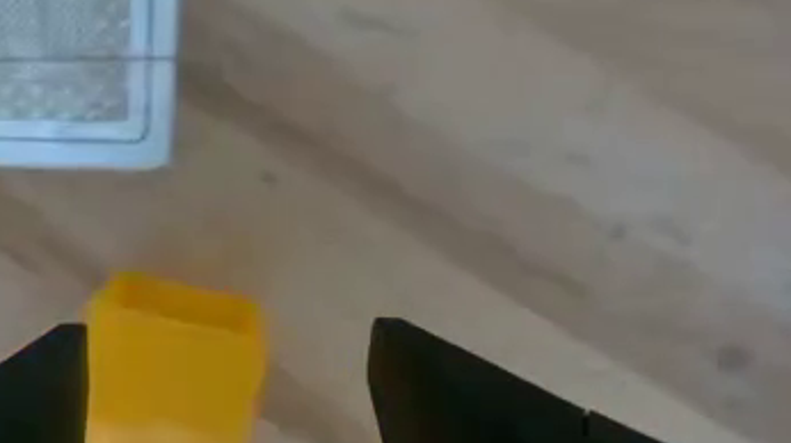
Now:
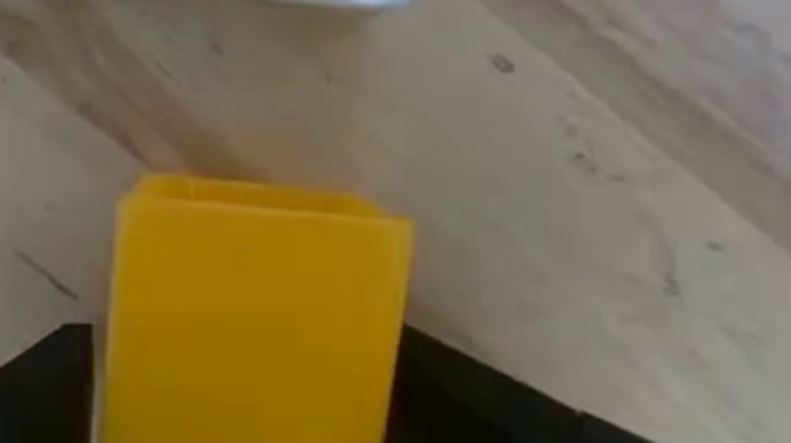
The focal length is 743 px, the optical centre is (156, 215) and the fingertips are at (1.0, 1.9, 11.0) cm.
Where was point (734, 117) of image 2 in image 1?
[434, 194]
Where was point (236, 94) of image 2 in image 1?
[91, 220]
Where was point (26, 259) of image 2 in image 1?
out of view
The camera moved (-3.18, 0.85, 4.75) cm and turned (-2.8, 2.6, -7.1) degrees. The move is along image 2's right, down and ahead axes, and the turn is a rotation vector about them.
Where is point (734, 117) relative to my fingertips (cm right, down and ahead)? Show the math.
Same point in image 1: (434, 194)
Lens distortion: small
Without the rotation = (434, 194) rotated by (2.8, -2.6, 7.1) degrees = (399, 190)
Parallax in x = 399 − 734 = -335 px
Pixels from centre = 399 − 156 = 243 px
Depth = (focal length × move right − pixels from centre × move ahead) / parallax = (743 × (-3.18) − 243 × 4.75) / (-335) = (-2362.74 − 1154.25) / (-335) = -3516.99 / (-335) = 10.5 cm
Right of the camera = (x − centre x) × depth / focal length = (734 − 156) × 10.5 / 743 = 8.2 cm
Down from the camera = (y − centre y) × depth / focal length = (117 − 215) × 10.5 / 743 = -1.4 cm
Offset = (right, down, depth) − fingertips = (8.2, -1.4, 10.5) − (1.0, 1.9, 11.0) = (7.2, -3.3, -0.5) cm
Is that point where the fingertips would close? no
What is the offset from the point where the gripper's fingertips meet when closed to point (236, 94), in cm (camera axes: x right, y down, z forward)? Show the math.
Same point in image 1: (91, 220)
Lens distortion: small
Without the rotation = (91, 220) rotated by (2.8, -2.6, 7.1) degrees = (59, 173)
Parallax in x = 59 − 236 = -177 px
Pixels from centre = 59 − 156 = -97 px
Depth = (focal length × move right − pixels from centre × move ahead) / parallax = (743 × (-3.18) − (-97) × 4.75) / (-177) = (-2362.74 − (-460.75)) / (-177) = -1901.99 / (-177) = 10.7 cm
Right of the camera = (x − centre x) × depth / focal length = (236 − 156) × 10.7 / 743 = 1.2 cm
Down from the camera = (y − centre y) × depth / focal length = (94 − 215) × 10.7 / 743 = -1.7 cm
Offset = (right, down, depth) − fingertips = (1.2, -1.7, 10.7) − (1.0, 1.9, 11.0) = (0.2, -3.6, -0.3) cm
Is that point where the fingertips would close? no
